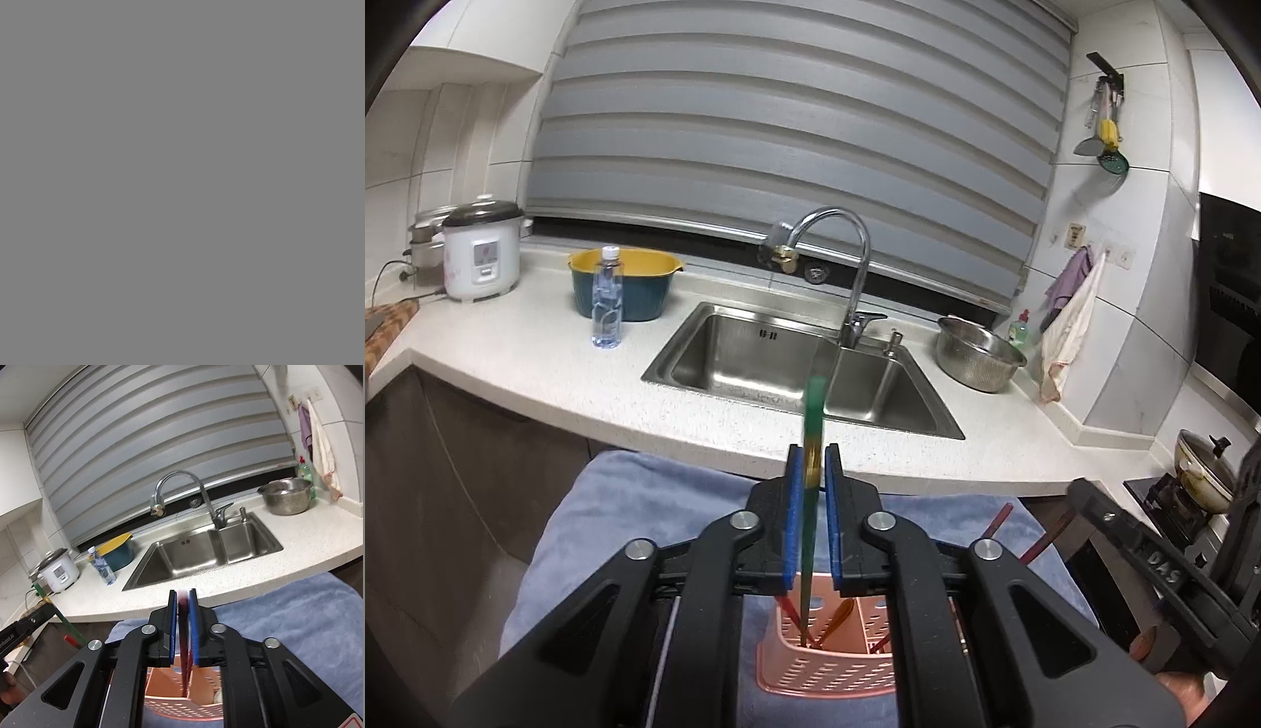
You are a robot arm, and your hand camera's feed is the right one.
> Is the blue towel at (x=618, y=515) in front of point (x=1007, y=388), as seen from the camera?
yes
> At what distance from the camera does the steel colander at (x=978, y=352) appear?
The camera is 76.9 cm from the steel colander at (x=978, y=352).
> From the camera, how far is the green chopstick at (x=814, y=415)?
Close to 11.0 cm.
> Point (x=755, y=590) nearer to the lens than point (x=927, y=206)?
yes
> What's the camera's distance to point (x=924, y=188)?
Around 85.4 cm.
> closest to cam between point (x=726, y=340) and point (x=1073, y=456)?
Should be point (x=1073, y=456).
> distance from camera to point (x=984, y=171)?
Roughly 82.8 cm from the viewpoint.
